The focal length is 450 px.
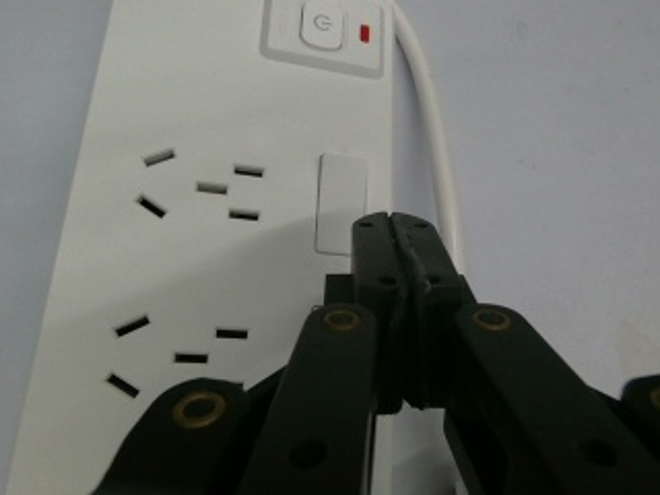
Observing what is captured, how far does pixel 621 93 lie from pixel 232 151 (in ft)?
0.592

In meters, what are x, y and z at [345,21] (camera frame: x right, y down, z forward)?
(0.005, -0.072, 0.143)

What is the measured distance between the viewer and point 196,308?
0.115 meters

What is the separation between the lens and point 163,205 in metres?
0.120

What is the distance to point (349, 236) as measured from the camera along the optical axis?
0.127 meters

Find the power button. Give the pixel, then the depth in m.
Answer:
(320, 25), 0.141 m

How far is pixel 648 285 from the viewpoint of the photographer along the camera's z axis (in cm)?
17.3

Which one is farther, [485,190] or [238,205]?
[485,190]

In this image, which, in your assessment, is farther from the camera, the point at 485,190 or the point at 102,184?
the point at 485,190

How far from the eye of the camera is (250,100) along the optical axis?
13.2cm

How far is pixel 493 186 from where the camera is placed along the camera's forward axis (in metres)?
0.170

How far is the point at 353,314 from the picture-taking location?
0.076m

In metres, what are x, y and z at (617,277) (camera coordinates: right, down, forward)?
(0.115, 0.012, 0.171)

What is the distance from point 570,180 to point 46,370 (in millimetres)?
187

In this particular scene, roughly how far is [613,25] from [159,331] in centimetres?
23.8

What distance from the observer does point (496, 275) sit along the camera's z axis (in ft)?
0.528

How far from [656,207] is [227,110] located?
0.593ft
